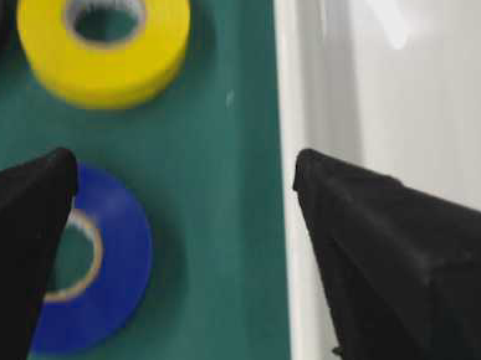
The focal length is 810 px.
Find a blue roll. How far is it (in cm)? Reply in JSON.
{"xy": [78, 315], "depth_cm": 29.7}
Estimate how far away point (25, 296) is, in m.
0.129
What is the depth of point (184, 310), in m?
0.316
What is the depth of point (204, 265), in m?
0.323
